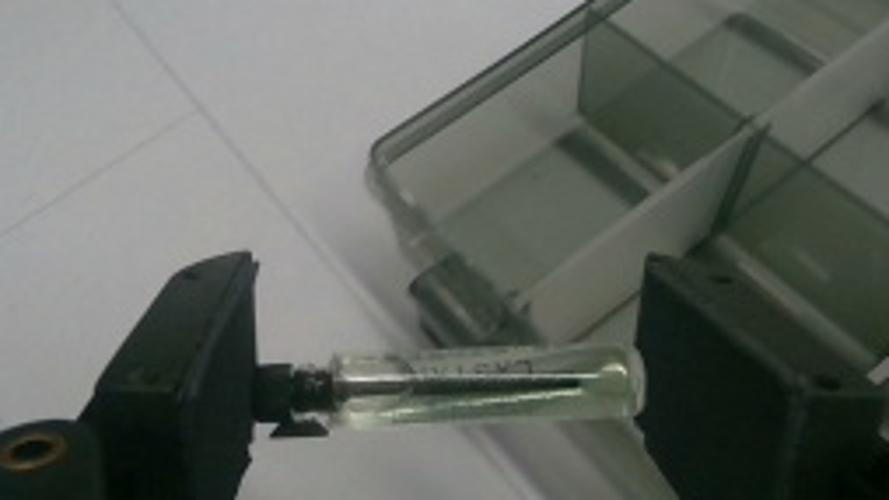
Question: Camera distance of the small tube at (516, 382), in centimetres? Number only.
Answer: 8.4

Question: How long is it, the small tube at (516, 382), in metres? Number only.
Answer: 0.037

